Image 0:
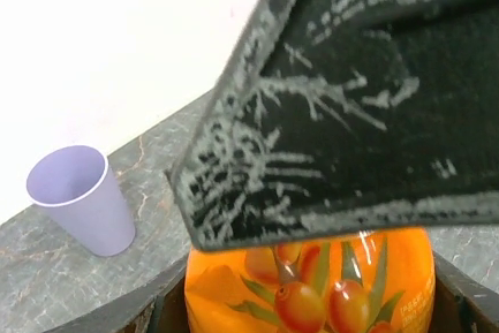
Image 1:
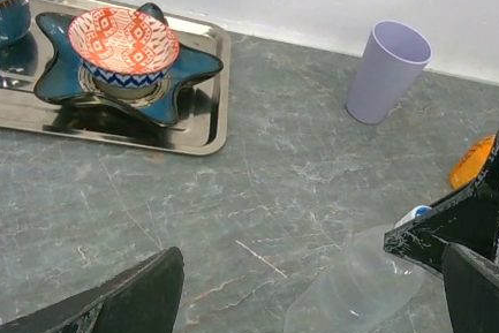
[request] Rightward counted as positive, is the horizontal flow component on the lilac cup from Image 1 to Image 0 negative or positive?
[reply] negative
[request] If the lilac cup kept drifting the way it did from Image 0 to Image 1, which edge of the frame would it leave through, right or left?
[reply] right
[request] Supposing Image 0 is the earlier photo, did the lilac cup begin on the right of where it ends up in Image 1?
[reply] no
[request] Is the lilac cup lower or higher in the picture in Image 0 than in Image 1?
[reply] lower
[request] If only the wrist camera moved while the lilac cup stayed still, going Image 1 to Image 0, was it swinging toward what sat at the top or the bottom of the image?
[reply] the top
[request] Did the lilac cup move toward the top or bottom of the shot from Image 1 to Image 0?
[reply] bottom
